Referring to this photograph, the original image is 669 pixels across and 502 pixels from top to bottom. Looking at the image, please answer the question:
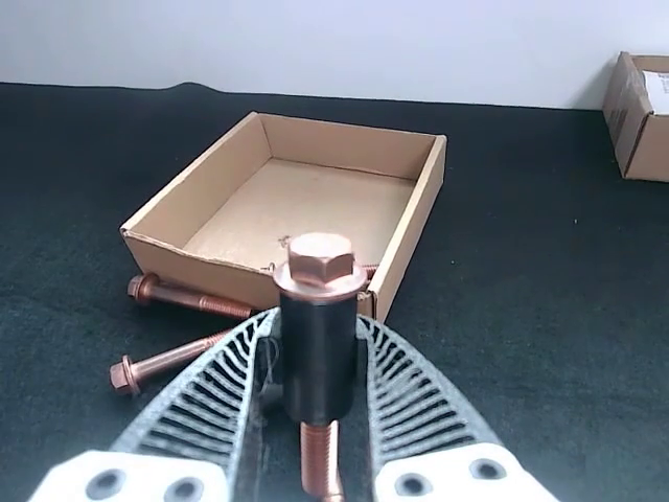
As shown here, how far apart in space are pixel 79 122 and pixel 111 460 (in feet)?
1.971

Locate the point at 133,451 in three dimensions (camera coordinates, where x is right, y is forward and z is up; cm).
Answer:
(-3.4, 8.2, -3.5)

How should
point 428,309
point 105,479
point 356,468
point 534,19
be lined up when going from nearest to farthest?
point 105,479 < point 356,468 < point 428,309 < point 534,19

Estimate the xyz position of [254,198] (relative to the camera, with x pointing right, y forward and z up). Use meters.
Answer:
(-0.063, 0.390, 0.038)

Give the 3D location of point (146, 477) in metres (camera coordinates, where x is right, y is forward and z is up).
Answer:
(-0.028, 0.073, -0.036)

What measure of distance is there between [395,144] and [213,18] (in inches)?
11.13

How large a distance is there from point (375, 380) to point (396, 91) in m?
0.453

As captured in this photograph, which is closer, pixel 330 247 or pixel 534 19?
pixel 330 247

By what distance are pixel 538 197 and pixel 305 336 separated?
0.309 m

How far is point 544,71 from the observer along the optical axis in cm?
45.1

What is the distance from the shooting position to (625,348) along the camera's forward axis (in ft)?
0.841

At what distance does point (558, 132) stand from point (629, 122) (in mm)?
69

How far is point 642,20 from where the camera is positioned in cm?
40.4

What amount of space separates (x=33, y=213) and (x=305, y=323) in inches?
16.23

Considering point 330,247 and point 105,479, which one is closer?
point 105,479

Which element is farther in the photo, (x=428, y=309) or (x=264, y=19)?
(x=264, y=19)

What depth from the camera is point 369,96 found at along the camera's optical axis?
52.3 centimetres

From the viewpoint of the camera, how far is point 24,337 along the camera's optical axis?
31.1cm

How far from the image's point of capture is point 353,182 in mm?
400

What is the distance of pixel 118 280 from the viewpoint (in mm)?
345

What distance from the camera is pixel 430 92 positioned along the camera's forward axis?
1.639ft

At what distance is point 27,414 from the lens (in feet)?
0.865

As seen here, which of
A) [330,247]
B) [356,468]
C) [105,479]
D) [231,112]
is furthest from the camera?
[231,112]
